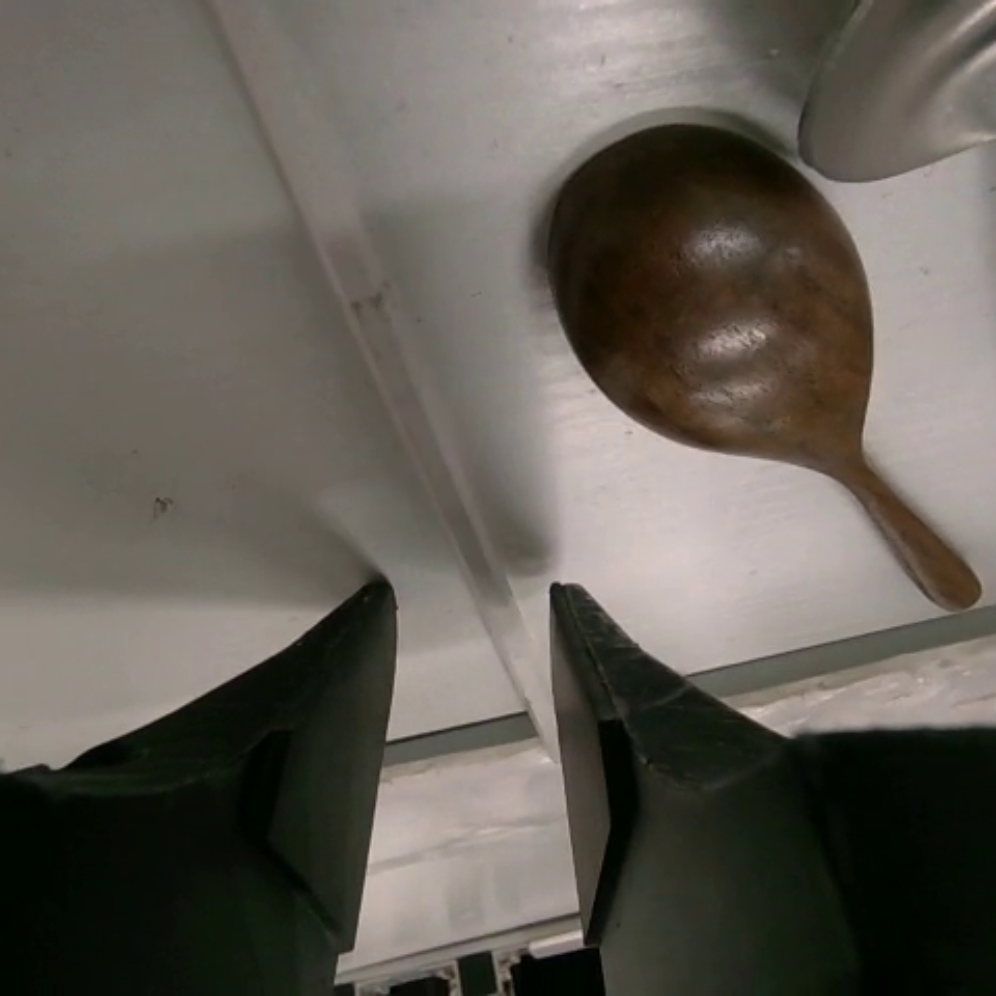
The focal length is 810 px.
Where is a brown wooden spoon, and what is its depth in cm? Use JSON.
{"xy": [710, 289], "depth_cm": 8.7}
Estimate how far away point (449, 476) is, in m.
0.123
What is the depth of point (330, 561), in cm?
13.6
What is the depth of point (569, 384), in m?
0.111
